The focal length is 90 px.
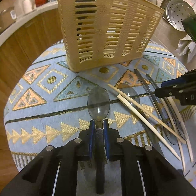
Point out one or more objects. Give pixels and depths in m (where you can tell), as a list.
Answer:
- clear grey plastic spoon (98, 102)
- cream slotted utensil basket (108, 35): 0.117 m
- blue patterned tablecloth (39, 105): 0.136 m

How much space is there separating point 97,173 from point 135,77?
18.0cm

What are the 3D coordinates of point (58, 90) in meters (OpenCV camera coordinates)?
(-0.069, -0.014, 0.151)

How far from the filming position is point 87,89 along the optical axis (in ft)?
0.509

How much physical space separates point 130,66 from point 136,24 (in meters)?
0.096

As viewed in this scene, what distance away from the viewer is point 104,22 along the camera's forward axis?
3.72 inches

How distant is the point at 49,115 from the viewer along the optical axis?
131 millimetres

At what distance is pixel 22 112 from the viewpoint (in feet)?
0.418

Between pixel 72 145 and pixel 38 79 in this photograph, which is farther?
pixel 38 79

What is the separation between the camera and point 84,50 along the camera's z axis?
0.437 ft

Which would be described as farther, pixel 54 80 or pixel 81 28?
pixel 54 80

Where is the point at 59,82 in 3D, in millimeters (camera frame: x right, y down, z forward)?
(-69, -27, 157)

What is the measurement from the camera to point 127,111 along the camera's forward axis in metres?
0.143

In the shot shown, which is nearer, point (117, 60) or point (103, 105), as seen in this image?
point (103, 105)

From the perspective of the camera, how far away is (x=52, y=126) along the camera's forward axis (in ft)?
0.410

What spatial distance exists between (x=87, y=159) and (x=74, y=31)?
14.5cm

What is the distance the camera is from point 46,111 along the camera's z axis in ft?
0.439

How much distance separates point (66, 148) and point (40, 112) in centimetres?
9.6
